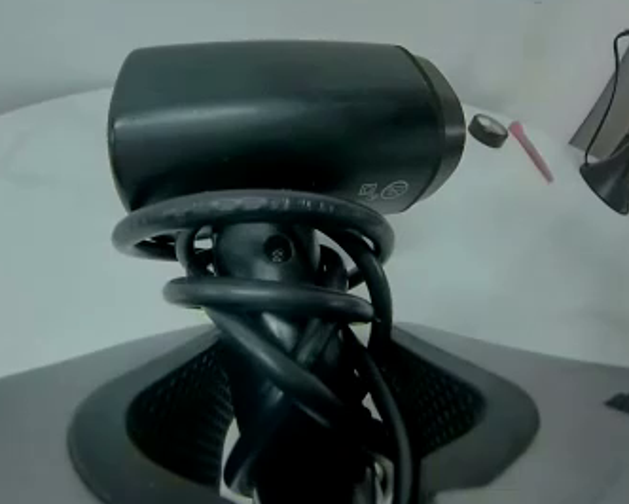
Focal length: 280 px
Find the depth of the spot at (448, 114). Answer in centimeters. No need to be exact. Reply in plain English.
About 10 centimeters from the camera.
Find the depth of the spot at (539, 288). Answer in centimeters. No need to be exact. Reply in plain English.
About 21 centimeters from the camera.
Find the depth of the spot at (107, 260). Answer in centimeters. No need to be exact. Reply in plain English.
About 16 centimeters from the camera.
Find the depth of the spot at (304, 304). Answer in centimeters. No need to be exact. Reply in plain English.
About 9 centimeters from the camera.
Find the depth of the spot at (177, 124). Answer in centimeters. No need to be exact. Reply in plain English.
About 8 centimeters from the camera.
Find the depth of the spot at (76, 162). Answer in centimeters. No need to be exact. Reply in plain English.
About 19 centimeters from the camera.
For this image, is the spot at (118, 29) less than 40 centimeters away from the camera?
yes
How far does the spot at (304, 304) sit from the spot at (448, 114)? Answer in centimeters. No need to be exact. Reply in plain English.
Roughly 9 centimeters in a straight line.
